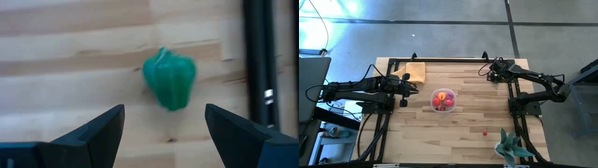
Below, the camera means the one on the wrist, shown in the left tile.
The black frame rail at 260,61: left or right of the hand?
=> right
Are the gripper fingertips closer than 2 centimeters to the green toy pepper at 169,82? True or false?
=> false
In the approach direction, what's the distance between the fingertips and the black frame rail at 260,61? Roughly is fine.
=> 0.06 meters
